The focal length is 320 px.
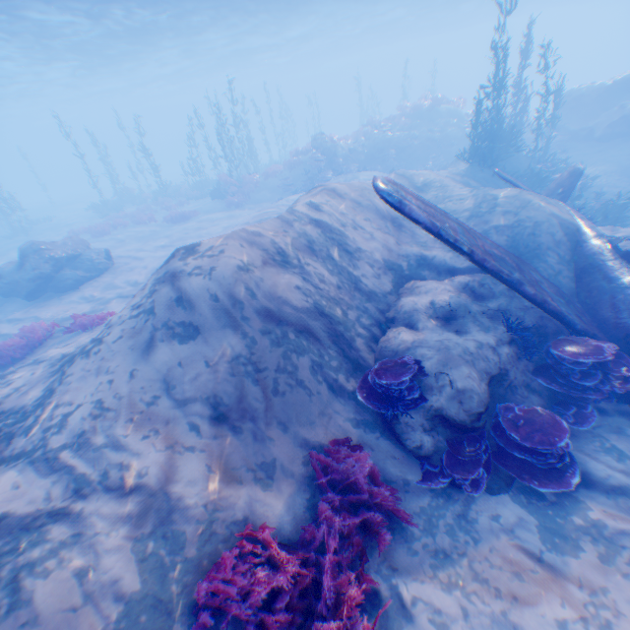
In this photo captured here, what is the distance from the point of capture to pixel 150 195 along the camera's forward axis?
3272 centimetres

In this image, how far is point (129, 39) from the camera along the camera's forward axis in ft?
87.5

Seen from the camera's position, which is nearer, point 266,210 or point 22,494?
point 22,494

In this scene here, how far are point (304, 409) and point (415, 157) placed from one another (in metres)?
25.7

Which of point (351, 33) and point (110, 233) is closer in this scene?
point (110, 233)

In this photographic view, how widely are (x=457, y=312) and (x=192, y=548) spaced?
6.38 metres

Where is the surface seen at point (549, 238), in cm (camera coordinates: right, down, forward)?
(659, -214, 884)

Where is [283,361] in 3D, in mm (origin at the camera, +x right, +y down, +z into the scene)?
(-578, 844, 5688)

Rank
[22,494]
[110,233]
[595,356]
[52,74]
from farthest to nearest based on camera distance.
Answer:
[52,74]
[110,233]
[595,356]
[22,494]

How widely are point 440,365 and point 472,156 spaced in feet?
46.7

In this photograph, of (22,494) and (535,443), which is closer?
(22,494)

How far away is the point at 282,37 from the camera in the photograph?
119 feet

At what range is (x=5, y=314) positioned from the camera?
14.1 m

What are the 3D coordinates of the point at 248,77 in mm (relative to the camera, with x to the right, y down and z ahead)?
(-13302, -47592, 63062)

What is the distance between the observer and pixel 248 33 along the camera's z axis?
31984 mm

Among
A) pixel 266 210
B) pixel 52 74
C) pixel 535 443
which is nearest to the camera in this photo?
pixel 535 443

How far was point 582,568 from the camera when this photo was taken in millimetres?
4395

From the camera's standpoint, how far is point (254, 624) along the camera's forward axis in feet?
10.9

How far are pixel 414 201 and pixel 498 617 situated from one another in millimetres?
6835

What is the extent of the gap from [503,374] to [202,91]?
8713 centimetres

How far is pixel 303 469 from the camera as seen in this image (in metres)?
5.08

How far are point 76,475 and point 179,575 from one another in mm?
2002

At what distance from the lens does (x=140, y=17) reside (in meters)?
22.3
